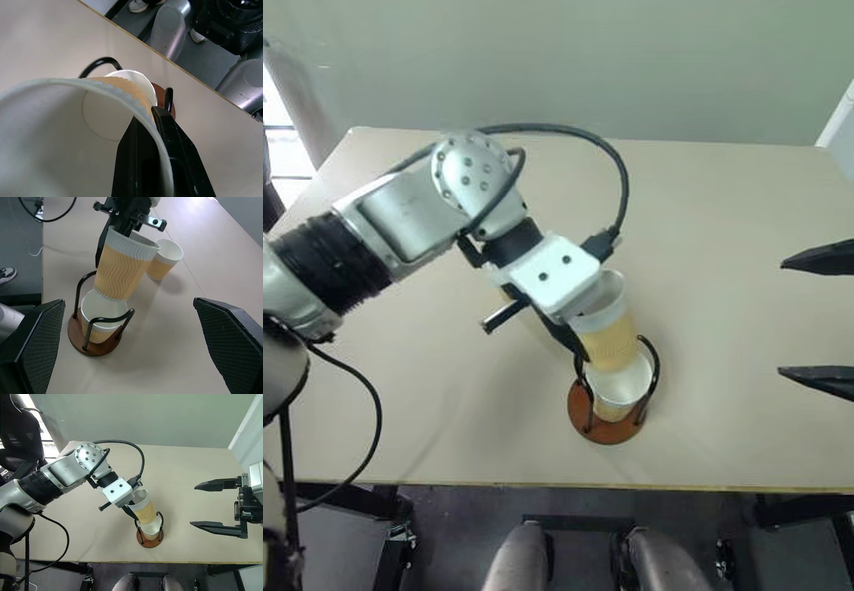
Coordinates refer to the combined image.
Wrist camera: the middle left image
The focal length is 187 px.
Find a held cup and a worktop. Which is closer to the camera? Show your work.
Held cup: pixel (124, 264), depth ≈ 22.3 cm
Worktop: pixel (206, 267), depth ≈ 55.6 cm
Comparison: 22.3 < 55.6
Closer: held cup
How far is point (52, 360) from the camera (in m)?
0.082
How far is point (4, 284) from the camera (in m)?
1.178
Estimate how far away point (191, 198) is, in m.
0.832
